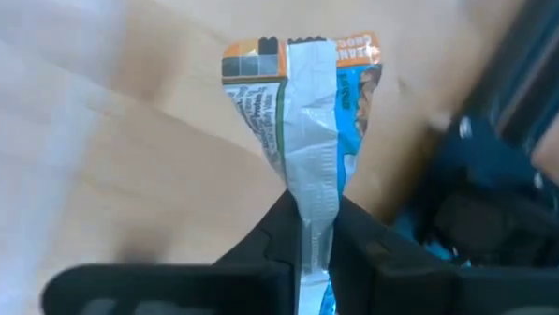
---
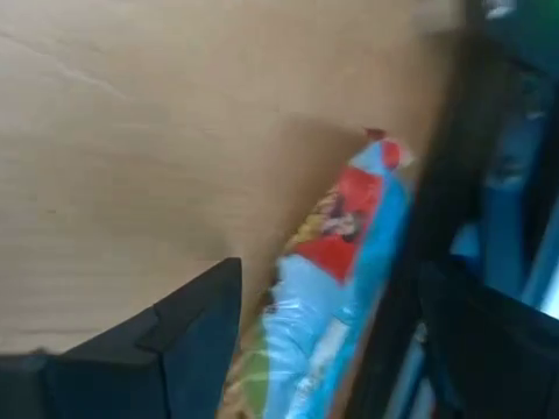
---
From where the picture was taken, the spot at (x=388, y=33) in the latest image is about 104 mm away.
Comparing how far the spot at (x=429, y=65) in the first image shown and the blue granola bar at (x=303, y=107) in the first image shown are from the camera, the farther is the spot at (x=429, y=65) in the first image shown.
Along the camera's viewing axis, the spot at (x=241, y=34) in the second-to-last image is 153 mm out.
